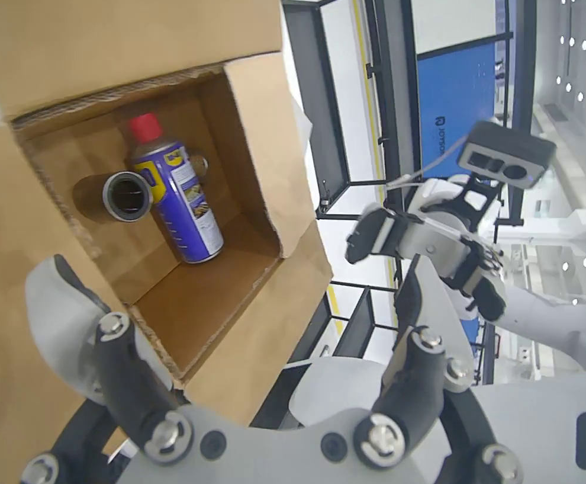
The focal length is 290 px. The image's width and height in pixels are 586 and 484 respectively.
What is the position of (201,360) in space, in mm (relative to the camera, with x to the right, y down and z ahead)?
(-88, 114, 264)

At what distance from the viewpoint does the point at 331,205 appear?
4.313ft

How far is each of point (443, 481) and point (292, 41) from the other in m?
1.238

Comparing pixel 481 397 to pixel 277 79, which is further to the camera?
pixel 481 397

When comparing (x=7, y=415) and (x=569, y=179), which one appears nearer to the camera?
(x=7, y=415)

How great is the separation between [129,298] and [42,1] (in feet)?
1.007

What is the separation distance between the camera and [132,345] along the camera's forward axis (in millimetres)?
70

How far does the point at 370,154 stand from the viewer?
2.990m

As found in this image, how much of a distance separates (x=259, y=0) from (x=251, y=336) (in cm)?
35.2

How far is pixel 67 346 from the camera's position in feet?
0.226

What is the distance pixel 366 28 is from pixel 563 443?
10.351 feet

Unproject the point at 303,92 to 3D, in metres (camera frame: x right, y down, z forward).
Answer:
(0.040, -0.579, 1.097)

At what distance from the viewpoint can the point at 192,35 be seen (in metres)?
0.216

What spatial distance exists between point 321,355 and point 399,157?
5.341 ft

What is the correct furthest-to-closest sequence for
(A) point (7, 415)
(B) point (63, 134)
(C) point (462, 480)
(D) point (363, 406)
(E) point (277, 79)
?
(D) point (363, 406)
(E) point (277, 79)
(B) point (63, 134)
(A) point (7, 415)
(C) point (462, 480)

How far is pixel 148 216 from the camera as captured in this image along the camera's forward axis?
0.366 meters

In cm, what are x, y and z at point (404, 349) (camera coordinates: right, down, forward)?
(3.1, 3.0, 7.9)

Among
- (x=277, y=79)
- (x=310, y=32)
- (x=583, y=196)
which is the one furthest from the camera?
(x=583, y=196)

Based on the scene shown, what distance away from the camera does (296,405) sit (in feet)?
1.856

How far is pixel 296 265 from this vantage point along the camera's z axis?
402 mm

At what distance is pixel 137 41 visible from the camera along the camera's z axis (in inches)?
7.02

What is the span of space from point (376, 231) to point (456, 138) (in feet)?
9.760

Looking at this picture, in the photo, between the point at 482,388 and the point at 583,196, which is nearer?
the point at 482,388
